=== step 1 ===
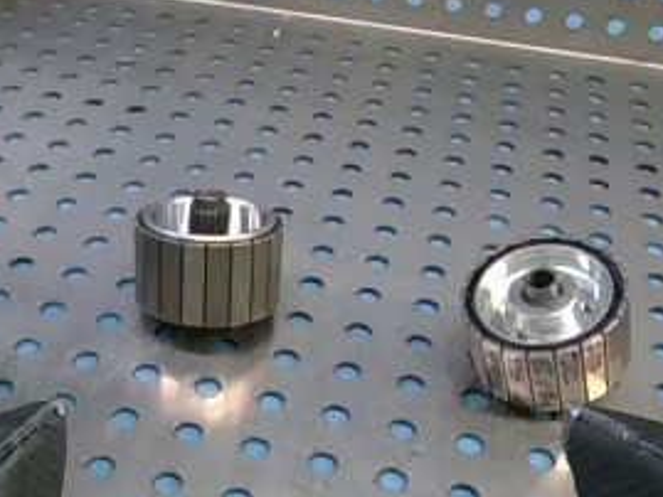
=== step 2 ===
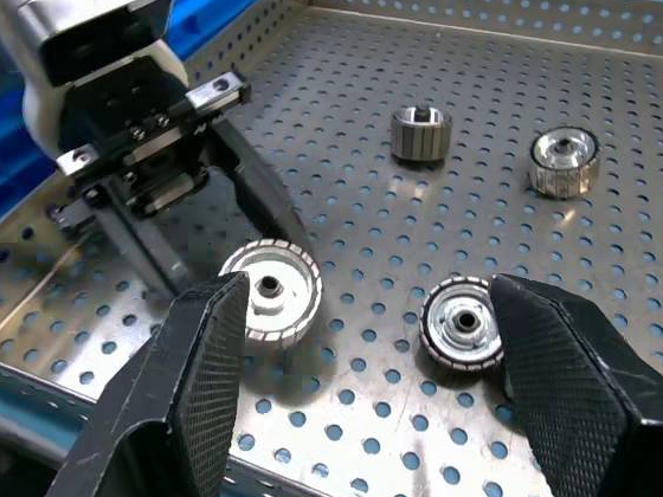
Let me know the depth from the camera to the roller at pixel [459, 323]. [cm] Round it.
It's roughly 19 cm from the lens.
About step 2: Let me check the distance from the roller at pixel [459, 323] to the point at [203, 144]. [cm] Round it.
I get 13 cm.
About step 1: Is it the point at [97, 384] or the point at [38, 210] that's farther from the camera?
It's the point at [38, 210].
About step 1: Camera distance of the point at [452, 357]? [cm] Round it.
Maybe 25 cm.
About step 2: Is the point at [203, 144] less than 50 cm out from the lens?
Yep.
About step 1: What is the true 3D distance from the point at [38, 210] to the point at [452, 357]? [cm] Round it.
Around 13 cm, point to point.
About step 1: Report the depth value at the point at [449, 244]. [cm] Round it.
I'd estimate 29 cm.
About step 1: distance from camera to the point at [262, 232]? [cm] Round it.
23 cm, roughly.
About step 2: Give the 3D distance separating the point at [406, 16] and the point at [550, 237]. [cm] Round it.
The distance is about 28 cm.
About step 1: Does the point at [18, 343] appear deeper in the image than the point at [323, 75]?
Nope.
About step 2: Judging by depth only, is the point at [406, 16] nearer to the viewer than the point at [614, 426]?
Nope.
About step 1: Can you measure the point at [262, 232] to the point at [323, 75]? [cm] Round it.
They're about 15 cm apart.
